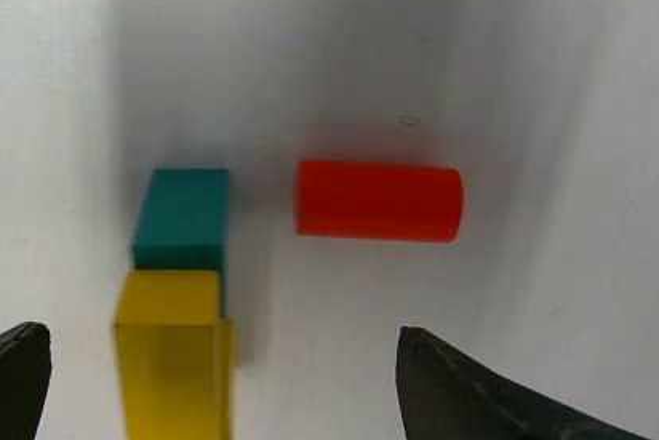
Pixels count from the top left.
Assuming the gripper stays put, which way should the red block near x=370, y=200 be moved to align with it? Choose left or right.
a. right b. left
b. left
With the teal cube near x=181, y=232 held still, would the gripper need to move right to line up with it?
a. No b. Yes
a. No
